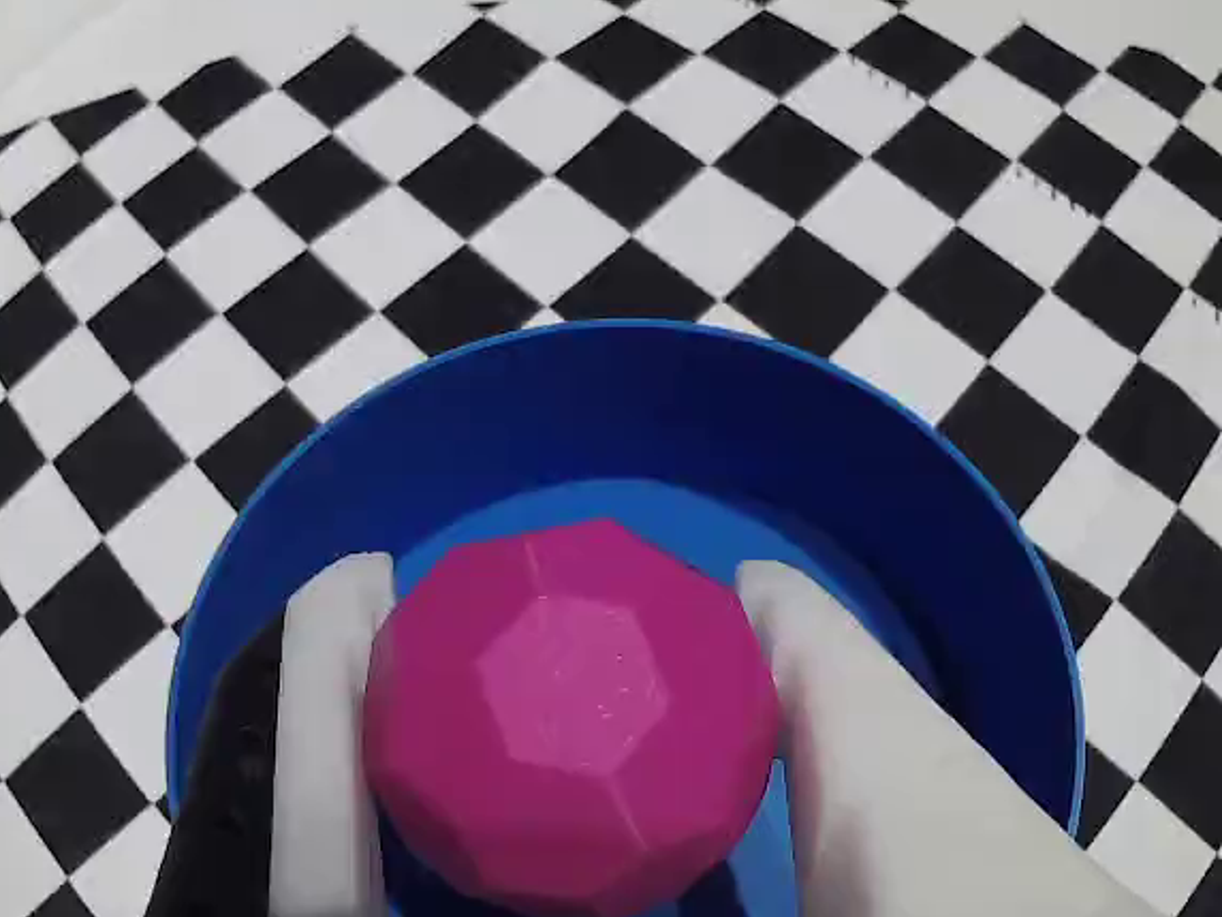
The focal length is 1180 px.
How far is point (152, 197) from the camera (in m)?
0.21
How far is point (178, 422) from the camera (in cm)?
18.1
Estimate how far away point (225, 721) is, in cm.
8.8
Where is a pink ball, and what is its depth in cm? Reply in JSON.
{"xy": [573, 715], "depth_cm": 8.3}
